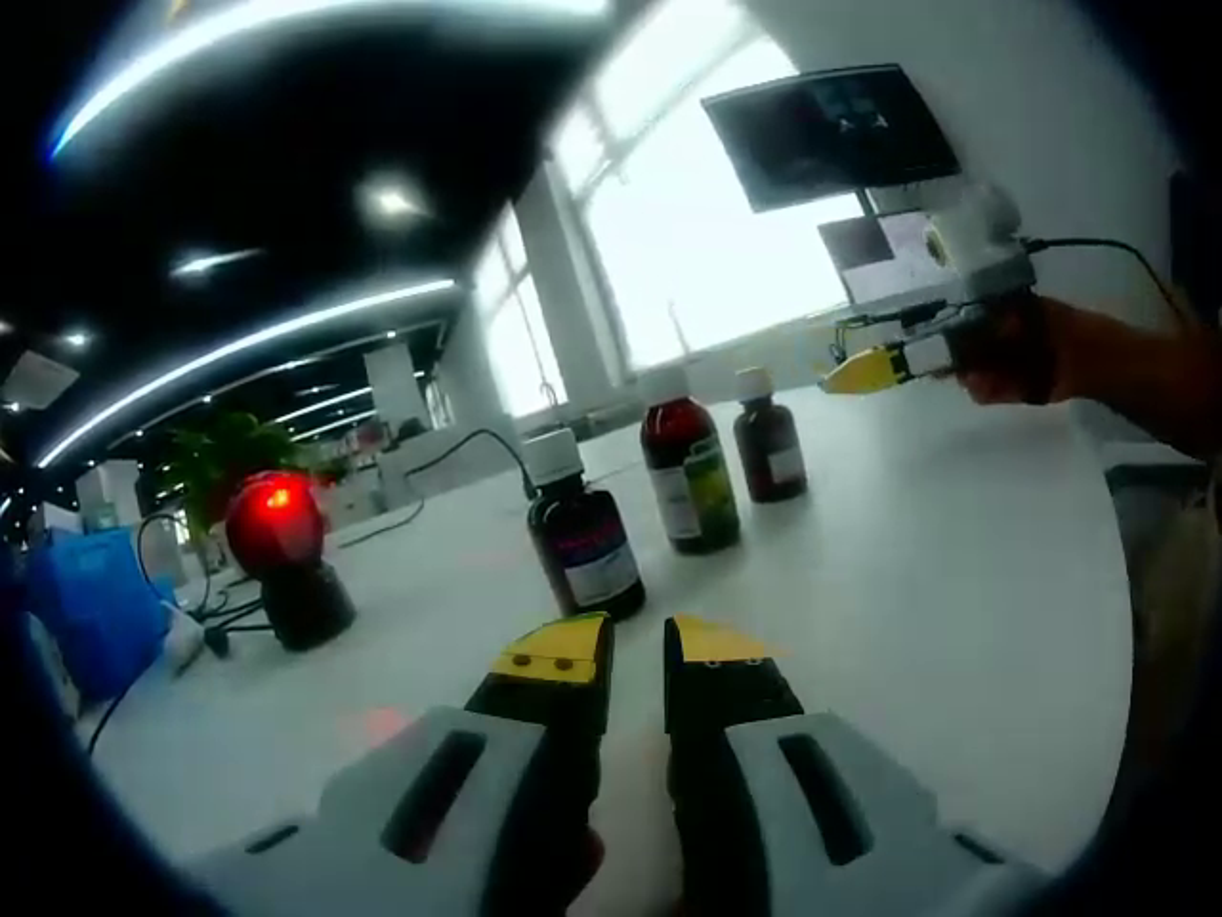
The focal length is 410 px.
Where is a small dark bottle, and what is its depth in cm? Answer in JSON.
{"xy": [770, 440], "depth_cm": 28.9}
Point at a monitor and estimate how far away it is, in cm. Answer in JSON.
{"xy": [831, 134], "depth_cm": 73.1}
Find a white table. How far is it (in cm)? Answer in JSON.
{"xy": [917, 593], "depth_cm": 13.9}
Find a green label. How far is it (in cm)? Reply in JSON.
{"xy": [715, 493], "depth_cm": 24.8}
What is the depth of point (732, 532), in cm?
25.7
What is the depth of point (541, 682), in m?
0.078
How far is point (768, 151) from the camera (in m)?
0.811
